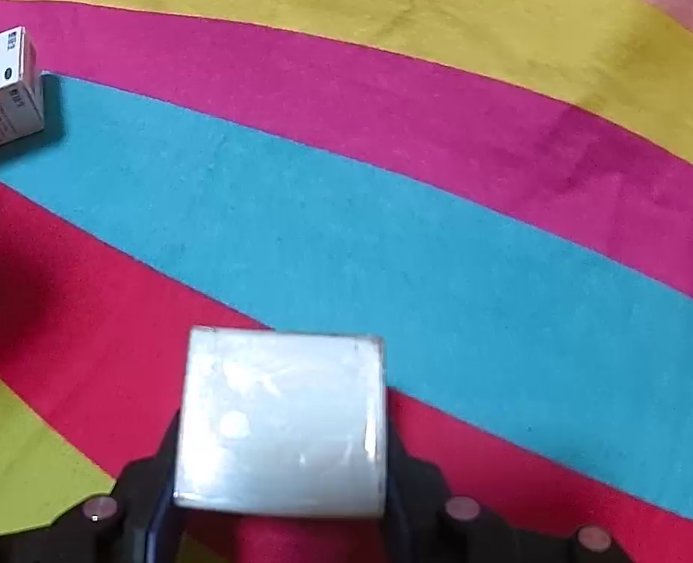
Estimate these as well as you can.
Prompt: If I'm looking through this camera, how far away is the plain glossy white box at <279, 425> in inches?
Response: 3.4

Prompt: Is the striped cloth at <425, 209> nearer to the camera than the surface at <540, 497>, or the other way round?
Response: surface at <540, 497>

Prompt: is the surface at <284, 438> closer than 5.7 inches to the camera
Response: Yes.

